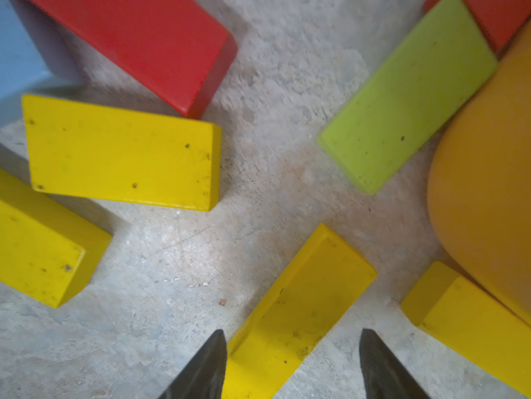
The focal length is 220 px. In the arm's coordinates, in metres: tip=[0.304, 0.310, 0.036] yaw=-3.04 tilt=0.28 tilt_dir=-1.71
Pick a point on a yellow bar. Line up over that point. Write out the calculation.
Yellow bar: pixel (44, 247)
Going straight down, the gripper lands at: (294, 330)
Gap right in the picture ≈ -0.094 m
Gap up in the picture ≈ 0.039 m
Picture right, in the arm's axes = (cos(yaw), sin(yaw)) = (cos(-3.04), sin(-3.04)) = (-0.995, -0.101)
Picture up, in the arm's axes = (-sin(yaw), cos(yaw)) = (0.101, -0.995)
Move = gap right × picture right + gap up × picture up = -0.094 × (-0.995, -0.101) + 0.039 × (0.101, -0.995) = (0.097, -0.029) m
New position = tip + move = (0.304, 0.310) + (0.097, -0.029) = (0.401, 0.281) m
Distance to move = √(0.097² + (-0.029)²) = 0.101 m
Already lined up (within 0.02 m)? 0.101 ≥ 0.02, so no
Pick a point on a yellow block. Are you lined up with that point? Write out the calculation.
Yellow block: pixel (106, 153)
Going straight down, the gripper lands at: (294, 330)
Gap right in the picture ≈ -0.066 m
Gap up in the picture ≈ 0.071 m
Picture right, in the arm's axes = (cos(yaw), sin(yaw)) = (cos(-3.04), sin(-3.04)) = (-0.995, -0.101)
Picture up, in the arm's axes = (-sin(yaw), cos(yaw)) = (0.101, -0.995)
Move = gap right × picture right + gap up × picture up = -0.066 × (-0.995, -0.101) + 0.071 × (0.101, -0.995) = (0.073, -0.064) m
New position = tip + move = (0.304, 0.310) + (0.073, -0.064) = (0.377, 0.246) m
Distance to move = √(0.073² + (-0.064)²) = 0.097 m
Lined up (within 0.02 m)? 0.097 ≥ 0.02, so no
